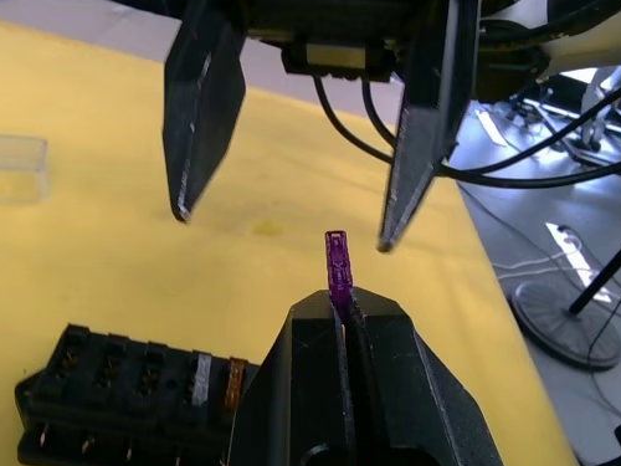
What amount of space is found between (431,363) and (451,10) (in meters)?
0.088

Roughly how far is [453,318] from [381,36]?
0.670 ft

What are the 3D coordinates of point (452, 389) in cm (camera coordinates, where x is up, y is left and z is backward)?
(-2.2, -2.0, -6.8)

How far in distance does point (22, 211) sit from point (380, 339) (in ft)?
0.853

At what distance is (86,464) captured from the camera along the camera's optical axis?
0.167m

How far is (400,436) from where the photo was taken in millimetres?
59

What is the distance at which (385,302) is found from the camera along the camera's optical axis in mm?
85

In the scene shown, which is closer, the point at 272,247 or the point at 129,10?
the point at 272,247

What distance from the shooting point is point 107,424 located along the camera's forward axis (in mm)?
167

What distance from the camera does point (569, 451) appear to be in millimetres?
243

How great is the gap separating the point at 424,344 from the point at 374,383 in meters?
0.012

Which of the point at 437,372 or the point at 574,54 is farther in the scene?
the point at 574,54

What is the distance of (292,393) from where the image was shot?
64 mm

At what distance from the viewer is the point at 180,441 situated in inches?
6.69

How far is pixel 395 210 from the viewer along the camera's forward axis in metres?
0.107

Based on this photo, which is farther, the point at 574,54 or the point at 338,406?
the point at 574,54

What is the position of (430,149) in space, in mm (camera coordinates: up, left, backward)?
(18, -26, -110)
